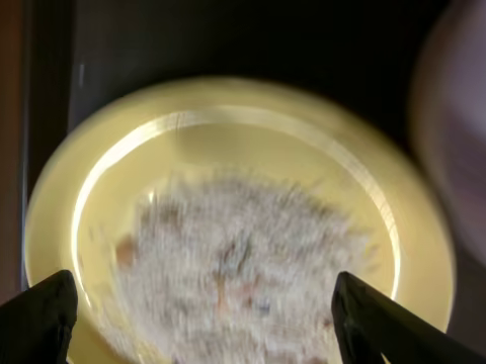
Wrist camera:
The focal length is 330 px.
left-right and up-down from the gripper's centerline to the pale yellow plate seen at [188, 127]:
left 0.5 cm; up 3.4 cm
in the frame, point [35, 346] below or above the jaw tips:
below
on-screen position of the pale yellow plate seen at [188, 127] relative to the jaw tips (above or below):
above
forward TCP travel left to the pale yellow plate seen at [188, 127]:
6.2 cm
